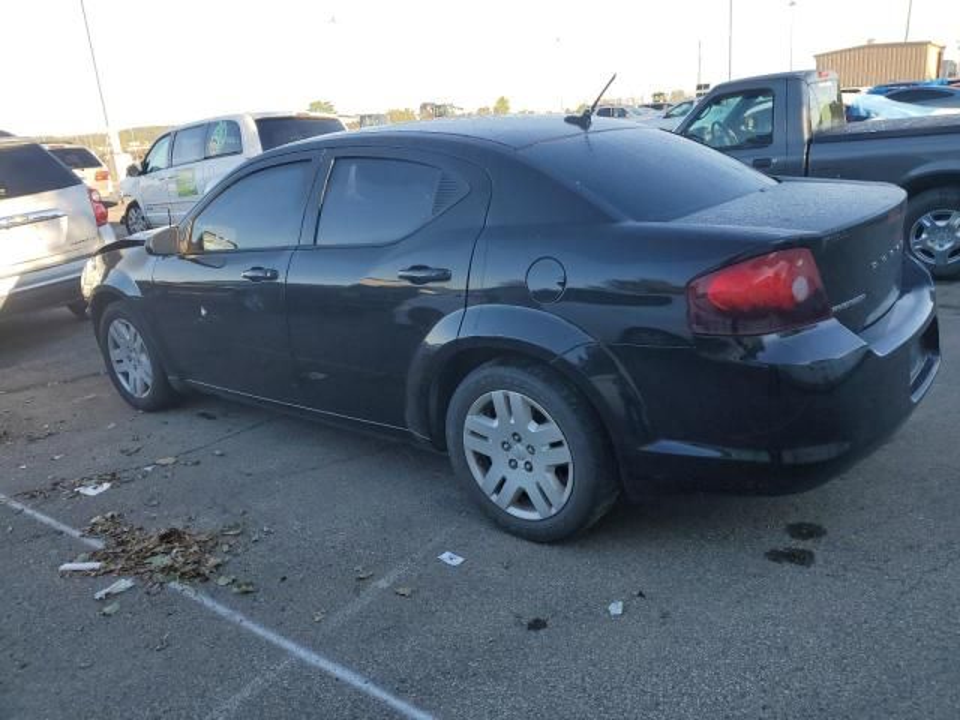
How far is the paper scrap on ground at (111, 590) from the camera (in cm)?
338.1
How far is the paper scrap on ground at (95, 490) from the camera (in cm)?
439.8
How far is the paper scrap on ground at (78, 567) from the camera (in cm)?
357.6
